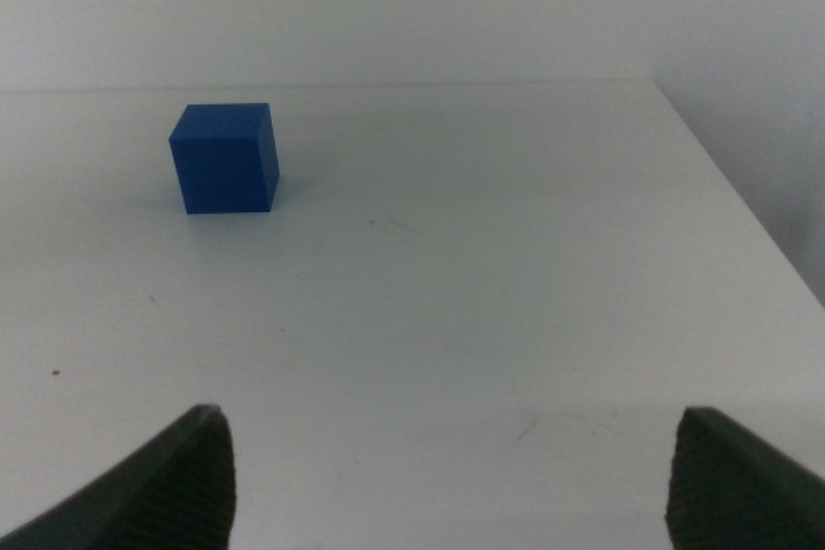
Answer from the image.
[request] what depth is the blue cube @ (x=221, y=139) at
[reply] Its depth is about 42.6 cm.
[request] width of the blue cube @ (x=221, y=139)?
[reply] Maybe 6.2 cm.
